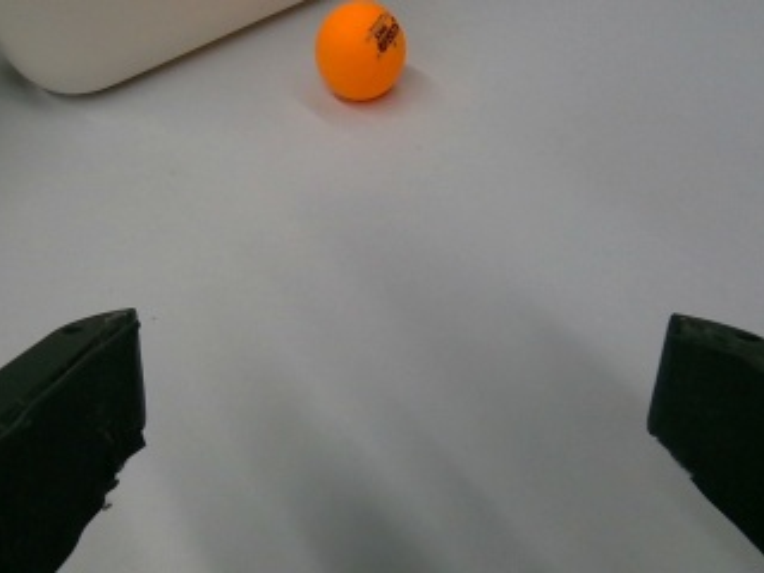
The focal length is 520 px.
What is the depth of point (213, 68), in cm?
26.8
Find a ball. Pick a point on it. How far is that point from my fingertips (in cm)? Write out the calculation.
Where the fingertips would meet: at (384, 316), depth ≈ 11.2 cm
Ball: at (359, 48), depth ≈ 21.5 cm
Forward = object depth − fingertip depth = 21.5 − 11.2 = 10.3 cm
Right of the fingertips ≈ -0.2 cm
Down from the fingertips ≈ -10.5 cm
Distance = √(forward² + right² + down²) = √(10.3² + (-0.2)² + (-10.5)²) = 14.7 cm
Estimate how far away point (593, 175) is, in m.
0.203
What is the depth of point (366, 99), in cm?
23.4
